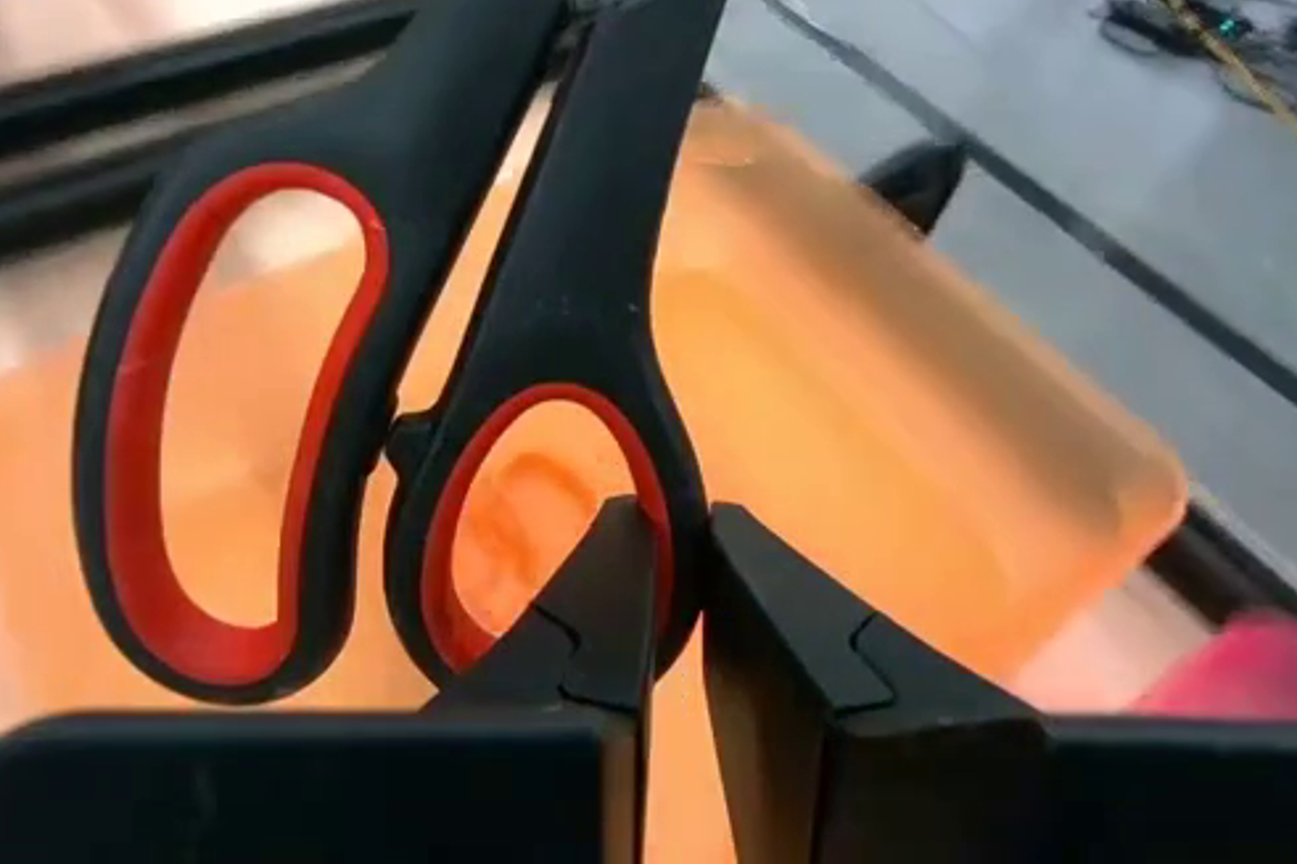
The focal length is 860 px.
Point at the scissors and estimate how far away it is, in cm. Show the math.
Pixel: (394, 141)
Endpoints: (108, 292), (648, 320)
Span in the image = √((648 − 108)² + (320 − 292)²) = 541 px
Physical span ≈ 5.6 cm
Distance from the camera = focal length × physical span ÷ span in the image = 860 × 5.6 ÷ 541 = 8.9 cm
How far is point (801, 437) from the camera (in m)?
0.289
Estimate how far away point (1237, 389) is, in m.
1.573
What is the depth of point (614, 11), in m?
0.086
